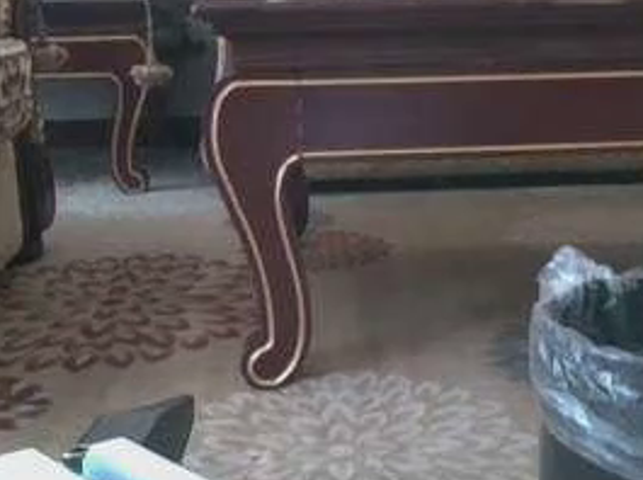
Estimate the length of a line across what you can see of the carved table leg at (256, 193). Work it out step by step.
Actual size ~ 40.0 cm
Edges: (247, 87), (275, 386)
Size in pixels = sqrt((275 - 247)**2 + (386 - 87)**2) = 300 px
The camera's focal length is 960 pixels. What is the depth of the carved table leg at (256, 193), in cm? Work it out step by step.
Distance from the camera = focal length * actual size / size in pixels = 960 * 40.0 / 300 = 128.0 cm
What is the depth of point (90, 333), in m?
1.483
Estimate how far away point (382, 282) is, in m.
1.705
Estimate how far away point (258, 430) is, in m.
1.155
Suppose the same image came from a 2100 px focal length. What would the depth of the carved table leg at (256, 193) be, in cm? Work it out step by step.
Distance from the camera = focal length * actual size / size in pixels = 2100 * 40.0 / 300 = 280.0 cm
